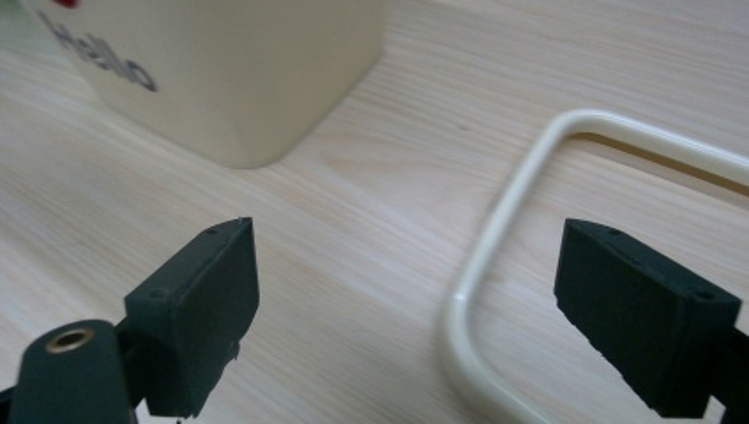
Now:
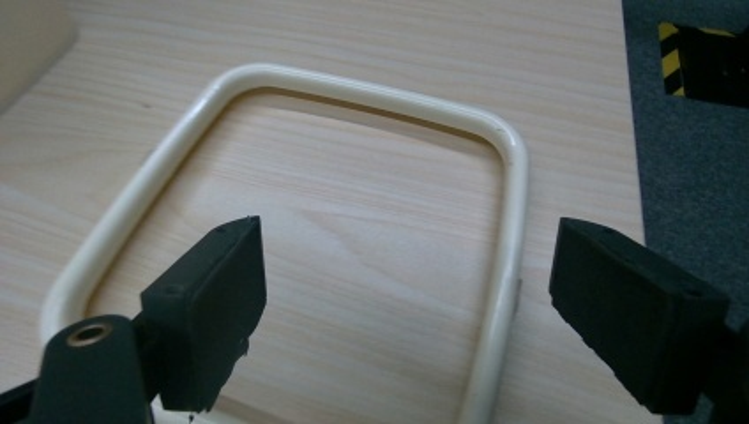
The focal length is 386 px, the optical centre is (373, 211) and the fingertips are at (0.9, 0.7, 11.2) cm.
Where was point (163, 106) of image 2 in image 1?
[478, 132]
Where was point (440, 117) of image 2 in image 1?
out of view
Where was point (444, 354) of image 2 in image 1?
out of view
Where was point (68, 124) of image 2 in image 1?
[390, 132]
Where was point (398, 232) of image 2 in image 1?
out of view
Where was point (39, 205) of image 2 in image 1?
[381, 207]
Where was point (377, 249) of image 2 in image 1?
out of view
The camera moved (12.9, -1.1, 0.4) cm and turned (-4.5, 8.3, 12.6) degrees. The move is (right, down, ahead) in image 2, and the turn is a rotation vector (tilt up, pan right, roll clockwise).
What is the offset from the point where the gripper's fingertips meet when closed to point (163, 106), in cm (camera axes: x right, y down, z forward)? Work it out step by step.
Same point in image 1: (478, 132)
Lens distortion: small
With the camera's turn undone = (478, 132) rotated by (4.5, -8.3, -12.6) degrees = (399, 87)
Parallax in x = 399 - 163 = 236 px
Pixels from centre = 399 - 373 = 26 px
Depth = (focal length * move right - pixels from centre * move ahead) / parallax = (386 * 12.9 - 26 * 0.4) / 236 = (4979.4 - 10.4) / 236 = 4969 / 236 = 21.1 cm
Right of the camera = (x - centre x) * depth / focal length = (163 - 373) * 21.1 / 386 = -11.5 cm
Down from the camera = (y - centre y) * depth / focal length = (106 - 211) * 21.1 / 386 = -5.7 cm
Offset = (right, down, depth) - fingertips = (-11.5, -5.7, 21.1) - (0.9, 0.7, 11.2) = (-12.4, -6.4, 9.9) cm
Would the fingertips close on that exact spot? no
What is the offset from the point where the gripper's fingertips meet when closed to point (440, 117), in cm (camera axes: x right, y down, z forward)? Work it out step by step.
Same point in image 1: out of view, so can't triangulate
Depth ~ 19.1 cm
Right of the camera = (x - centre x) * depth / focal length = (440 - 373) * 19.1 / 386 = 3.3 cm
Down from the camera = (y - centre y) * depth / focal length = (117 - 211) * 19.1 / 386 = -4.7 cm
Offset = (right, down, depth) - fingertips = (3.3, -4.7, 19.1) - (0.9, 0.7, 11.2) = (2.4, -5.4, 7.9) cm
Would the fingertips close on that exact spot? no
